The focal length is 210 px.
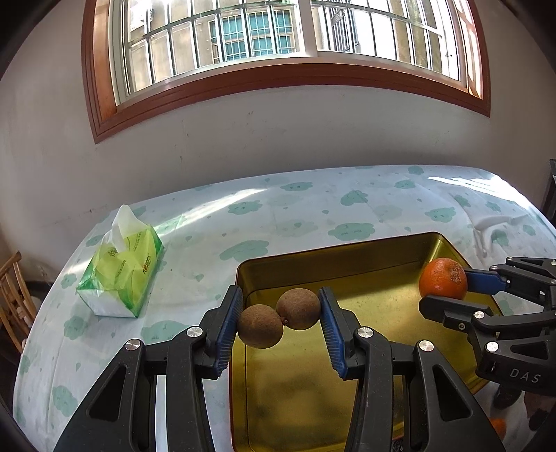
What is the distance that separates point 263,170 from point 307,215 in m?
0.323

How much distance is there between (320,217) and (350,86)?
43.6cm

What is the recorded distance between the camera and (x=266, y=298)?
0.737ft

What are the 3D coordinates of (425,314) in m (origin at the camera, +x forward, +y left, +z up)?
(0.117, -0.102, -0.056)

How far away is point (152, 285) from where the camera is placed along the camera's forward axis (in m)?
0.252

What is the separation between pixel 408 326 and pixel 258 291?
0.548 ft

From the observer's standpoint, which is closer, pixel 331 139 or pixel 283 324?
pixel 283 324

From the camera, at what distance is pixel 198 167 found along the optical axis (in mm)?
597

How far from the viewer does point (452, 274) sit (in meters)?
0.111

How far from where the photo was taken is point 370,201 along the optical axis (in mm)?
368

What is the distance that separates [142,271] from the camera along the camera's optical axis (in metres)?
0.233

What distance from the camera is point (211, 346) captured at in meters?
0.071

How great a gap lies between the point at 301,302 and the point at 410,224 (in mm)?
289

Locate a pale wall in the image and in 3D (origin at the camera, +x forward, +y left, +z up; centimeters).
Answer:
(278, 139), at (56.5, 0.3, 27.2)

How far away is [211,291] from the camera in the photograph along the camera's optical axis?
0.788 ft

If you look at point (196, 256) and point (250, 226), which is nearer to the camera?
point (196, 256)

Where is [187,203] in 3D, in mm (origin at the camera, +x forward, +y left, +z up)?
(437, 203, 70)

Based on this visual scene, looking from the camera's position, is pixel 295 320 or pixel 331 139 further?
pixel 331 139
